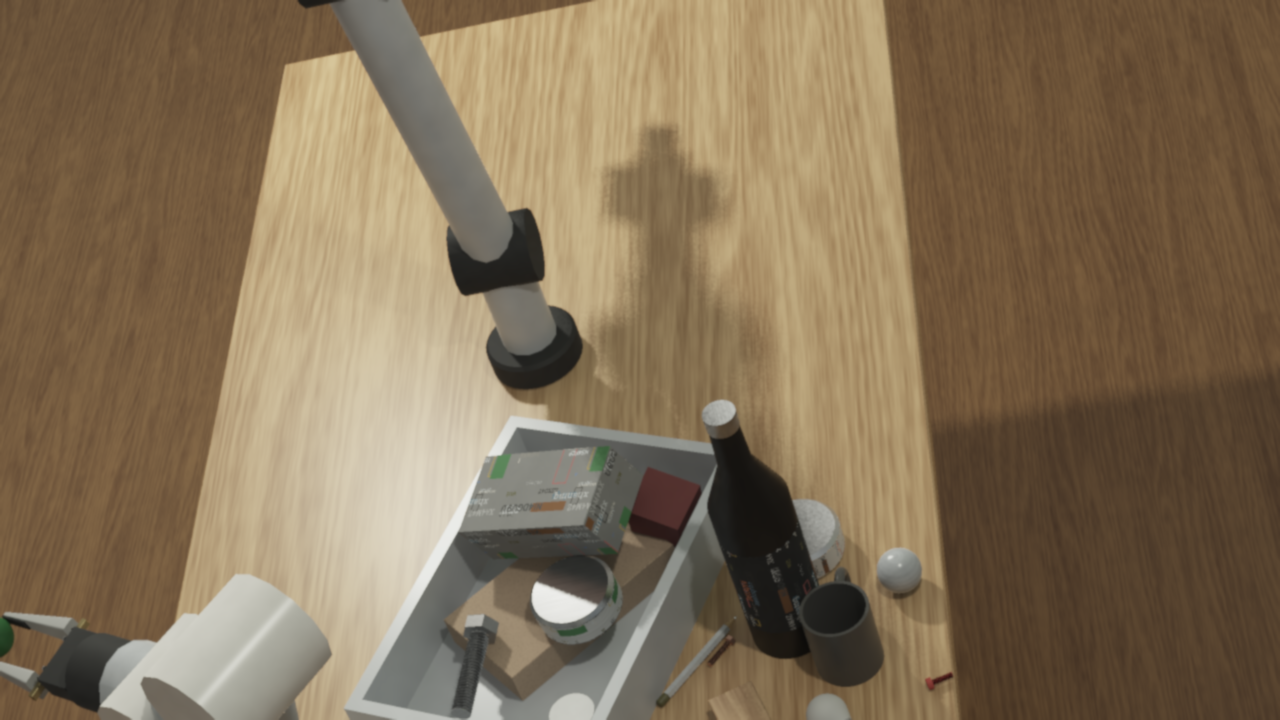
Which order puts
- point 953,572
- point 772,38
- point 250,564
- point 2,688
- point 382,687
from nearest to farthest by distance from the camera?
point 382,687 → point 250,564 → point 772,38 → point 953,572 → point 2,688

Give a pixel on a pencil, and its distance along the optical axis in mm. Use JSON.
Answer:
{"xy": [694, 663], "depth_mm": 2233}

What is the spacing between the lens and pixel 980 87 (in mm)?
3937

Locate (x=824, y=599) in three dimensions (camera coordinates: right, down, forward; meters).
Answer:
(0.171, 0.222, 2.183)

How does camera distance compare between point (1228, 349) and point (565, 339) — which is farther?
point (1228, 349)

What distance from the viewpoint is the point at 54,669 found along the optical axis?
221.4 cm

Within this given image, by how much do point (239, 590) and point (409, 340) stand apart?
80.6 cm

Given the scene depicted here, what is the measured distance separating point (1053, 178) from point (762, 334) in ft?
4.352

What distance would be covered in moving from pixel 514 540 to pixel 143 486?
1.625 meters

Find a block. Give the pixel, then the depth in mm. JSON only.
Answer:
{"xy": [663, 505], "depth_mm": 2292}

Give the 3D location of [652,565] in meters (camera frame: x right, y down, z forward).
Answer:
(0.012, 0.201, 2.299)

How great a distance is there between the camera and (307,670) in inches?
75.16

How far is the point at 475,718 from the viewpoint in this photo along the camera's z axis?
2262mm

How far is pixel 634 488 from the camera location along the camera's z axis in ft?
7.449

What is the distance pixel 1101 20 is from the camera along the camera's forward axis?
398.0 cm

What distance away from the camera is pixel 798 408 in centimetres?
244.8

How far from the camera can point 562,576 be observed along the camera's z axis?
225.8cm

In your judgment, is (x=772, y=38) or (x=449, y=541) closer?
(x=449, y=541)

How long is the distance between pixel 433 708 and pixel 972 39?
2.107 metres
